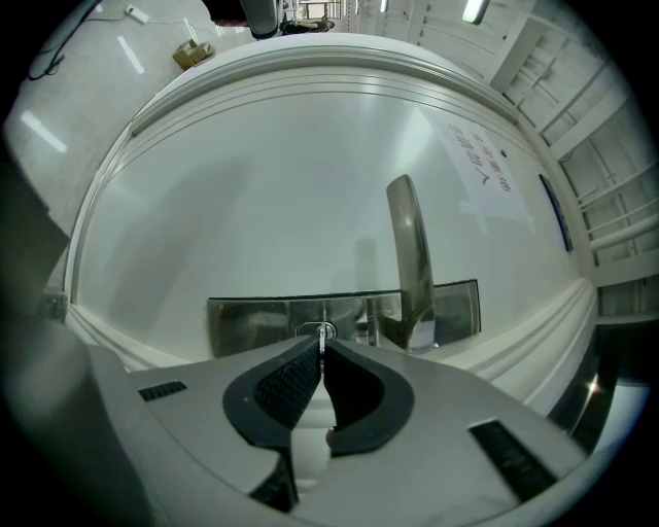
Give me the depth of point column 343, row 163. 7.5 inches
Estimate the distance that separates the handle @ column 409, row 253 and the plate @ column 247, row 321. 6.3 inches
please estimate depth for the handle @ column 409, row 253 4.1 inches
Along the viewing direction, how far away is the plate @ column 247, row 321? 5.6 inches
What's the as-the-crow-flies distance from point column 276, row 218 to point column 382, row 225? 4.8 inches
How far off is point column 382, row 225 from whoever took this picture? 6.7 inches
